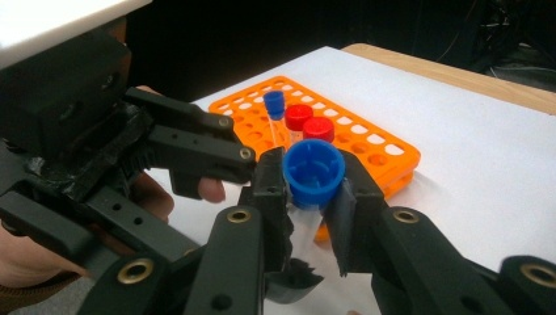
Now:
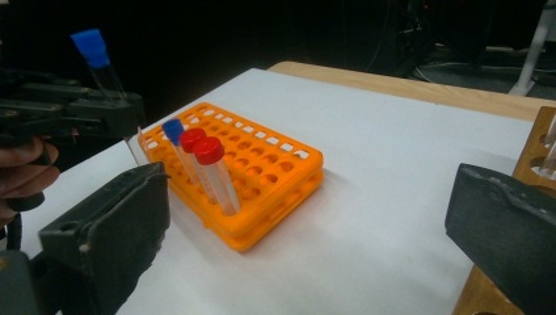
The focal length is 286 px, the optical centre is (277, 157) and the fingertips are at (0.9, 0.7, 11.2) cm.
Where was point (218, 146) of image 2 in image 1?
[330, 129]
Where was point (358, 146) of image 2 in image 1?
[450, 149]
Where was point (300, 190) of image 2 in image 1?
[389, 188]
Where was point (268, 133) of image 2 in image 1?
[355, 120]
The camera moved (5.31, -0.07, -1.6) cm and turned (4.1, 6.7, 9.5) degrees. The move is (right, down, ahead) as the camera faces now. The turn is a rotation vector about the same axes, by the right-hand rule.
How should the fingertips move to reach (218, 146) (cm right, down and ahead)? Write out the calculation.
Same point in image 1: (330, 129)
Lens distortion: small
Without the rotation = (330, 129) rotated by (-4.1, -6.7, -9.5) degrees = (292, 144)
Parallax in x = 292 - 218 = 74 px
Pixels from centre = 292 - 277 = 15 px
Depth = (focal length × move right - pixels from centre × move ahead) / parallax = (286 × 5.31 - 15 × (-1.6)) / 74 = (1518.66 - (-24)) / 74 = 1542.66 / 74 = 20.8 cm
Right of the camera = (x - centre x) × depth / focal length = (218 - 277) × 20.8 / 286 = -4.3 cm
Down from the camera = (y - centre y) × depth / focal length = (146 - 157) × 20.8 / 286 = -0.8 cm
From the fingertips = (right, down, depth) - fingertips = (-4.3, -0.8, 20.8) - (0.9, 0.7, 11.2) = (-5.2, -1.5, 9.6) cm
Between the fingers? no
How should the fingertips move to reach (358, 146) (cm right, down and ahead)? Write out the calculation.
Same point in image 1: (450, 149)
Lens distortion: small
Without the rotation = (450, 149) rotated by (-4.1, -6.7, -9.5) degrees = (405, 145)
Parallax in x = 405 - 358 = 47 px
Pixels from centre = 405 - 277 = 128 px
Depth = (focal length × move right - pixels from centre × move ahead) / parallax = (286 × 5.31 - 128 × (-1.6)) / 47 = (1518.66 - (-204.8)) / 47 = 1723.46 / 47 = 36.7 cm
Right of the camera = (x - centre x) × depth / focal length = (358 - 277) × 36.7 / 286 = 10.4 cm
Down from the camera = (y - centre y) × depth / focal length = (146 - 157) × 36.7 / 286 = -1.4 cm
From the fingertips = (right, down, depth) - fingertips = (10.4, -1.4, 36.7) - (0.9, 0.7, 11.2) = (9.5, -2.1, 25.5) cm
Between the fingers? no
